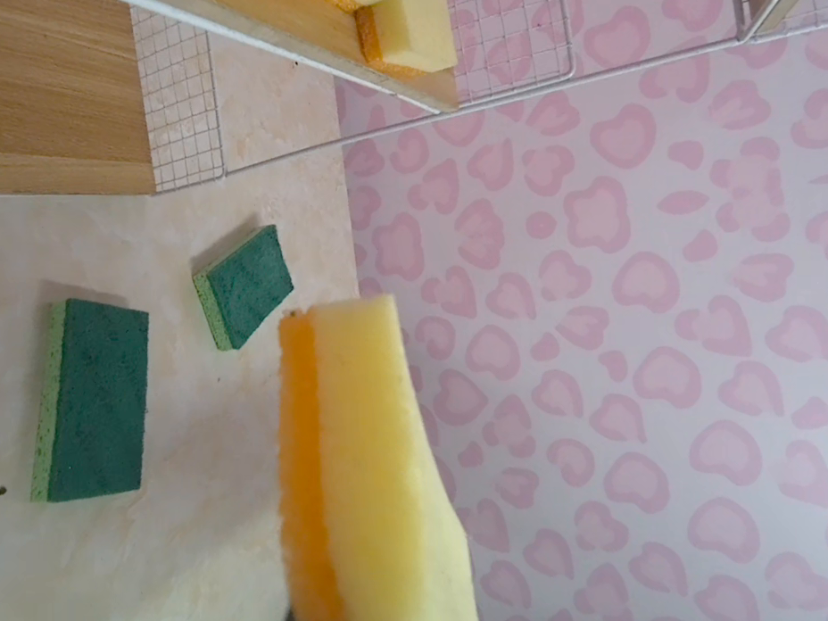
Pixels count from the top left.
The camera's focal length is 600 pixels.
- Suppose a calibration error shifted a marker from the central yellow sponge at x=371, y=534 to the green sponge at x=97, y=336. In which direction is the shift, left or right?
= left
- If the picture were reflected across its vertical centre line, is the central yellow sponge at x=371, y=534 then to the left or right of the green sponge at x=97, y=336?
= left
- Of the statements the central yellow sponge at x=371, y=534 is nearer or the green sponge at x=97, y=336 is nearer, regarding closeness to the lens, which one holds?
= the central yellow sponge is nearer
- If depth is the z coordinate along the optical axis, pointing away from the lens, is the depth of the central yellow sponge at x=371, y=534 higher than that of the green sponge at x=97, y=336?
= no
